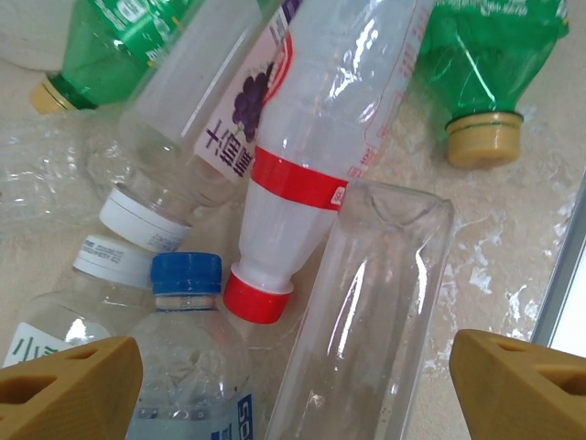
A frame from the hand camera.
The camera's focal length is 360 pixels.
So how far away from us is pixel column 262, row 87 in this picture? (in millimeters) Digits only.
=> 168
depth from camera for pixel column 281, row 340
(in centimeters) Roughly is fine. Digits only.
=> 18
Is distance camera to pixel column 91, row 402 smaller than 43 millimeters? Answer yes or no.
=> No.
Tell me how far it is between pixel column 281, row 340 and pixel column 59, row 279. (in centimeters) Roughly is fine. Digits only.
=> 15
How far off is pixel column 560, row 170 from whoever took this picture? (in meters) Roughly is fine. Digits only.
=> 0.17
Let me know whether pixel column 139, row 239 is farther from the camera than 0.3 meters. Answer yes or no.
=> No.
